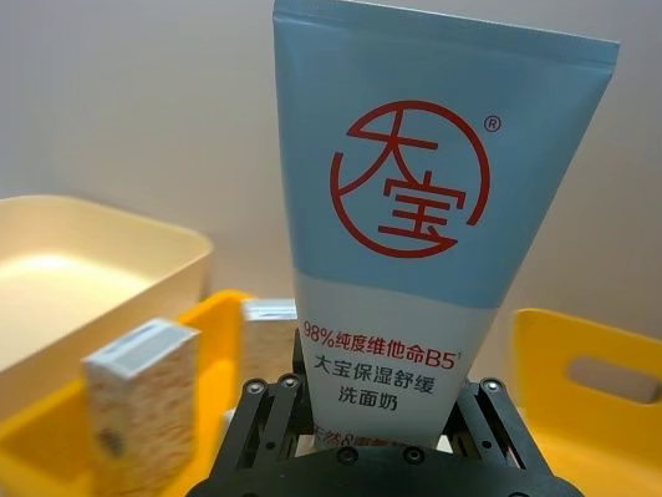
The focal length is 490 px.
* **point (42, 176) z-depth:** 61 cm.
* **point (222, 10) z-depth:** 47 cm.
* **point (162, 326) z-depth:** 31 cm.
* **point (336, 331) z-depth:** 12 cm.
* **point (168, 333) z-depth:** 31 cm.
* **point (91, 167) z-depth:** 58 cm.
